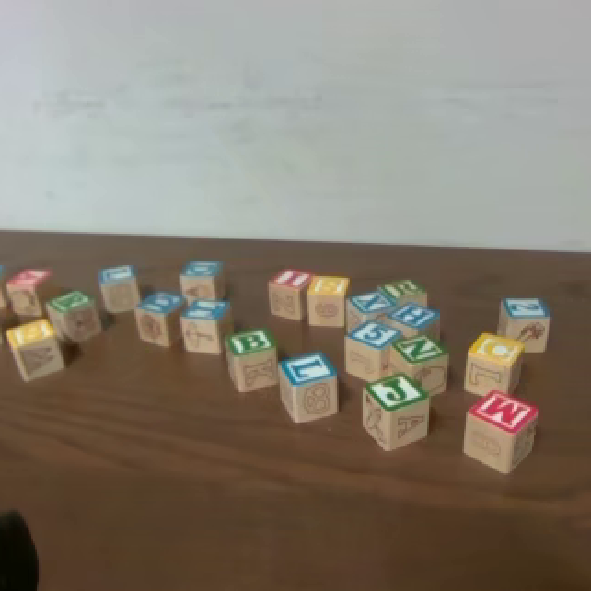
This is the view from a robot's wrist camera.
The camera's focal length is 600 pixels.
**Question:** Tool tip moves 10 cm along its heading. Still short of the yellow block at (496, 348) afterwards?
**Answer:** yes

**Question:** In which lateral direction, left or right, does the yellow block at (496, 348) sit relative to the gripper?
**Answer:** right

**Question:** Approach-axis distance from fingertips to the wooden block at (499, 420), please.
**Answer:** 210 mm

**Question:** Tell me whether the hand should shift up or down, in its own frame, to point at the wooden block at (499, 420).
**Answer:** down

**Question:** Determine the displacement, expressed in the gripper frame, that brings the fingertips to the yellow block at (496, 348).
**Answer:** right 117 mm, down 105 mm, forward 282 mm

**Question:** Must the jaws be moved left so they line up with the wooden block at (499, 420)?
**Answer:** no

